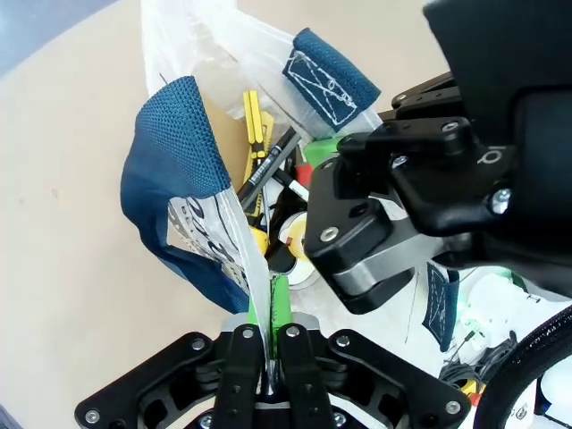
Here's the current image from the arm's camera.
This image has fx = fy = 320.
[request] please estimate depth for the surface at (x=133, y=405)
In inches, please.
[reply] That's 2.9 in.
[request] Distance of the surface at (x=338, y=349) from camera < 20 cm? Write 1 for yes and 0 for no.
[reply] 1
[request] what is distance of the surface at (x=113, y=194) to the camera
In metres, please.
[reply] About 0.354 m.
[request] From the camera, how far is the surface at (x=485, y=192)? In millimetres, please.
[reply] Its depth is about 65 mm.
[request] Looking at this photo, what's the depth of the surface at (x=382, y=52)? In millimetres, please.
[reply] That's 403 mm.
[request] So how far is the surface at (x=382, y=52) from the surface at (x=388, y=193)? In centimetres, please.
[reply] Just about 38.4 cm.
